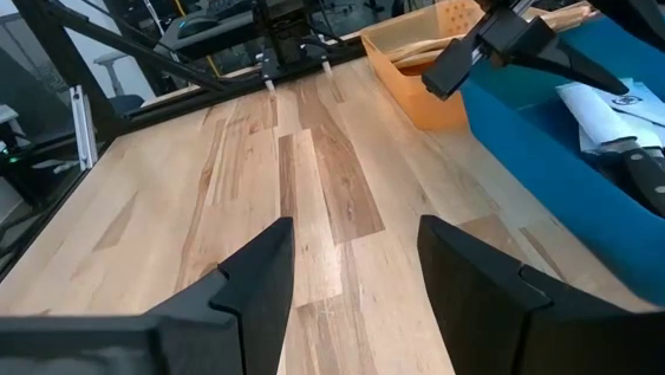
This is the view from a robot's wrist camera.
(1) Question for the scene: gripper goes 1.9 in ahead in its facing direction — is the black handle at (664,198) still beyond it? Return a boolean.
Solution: true
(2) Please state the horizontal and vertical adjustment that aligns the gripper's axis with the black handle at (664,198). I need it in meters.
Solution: right: 0.189 m, then down: 0.042 m
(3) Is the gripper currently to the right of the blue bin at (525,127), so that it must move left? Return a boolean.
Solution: false
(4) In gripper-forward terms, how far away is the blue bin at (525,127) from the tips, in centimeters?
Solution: 15.8 cm
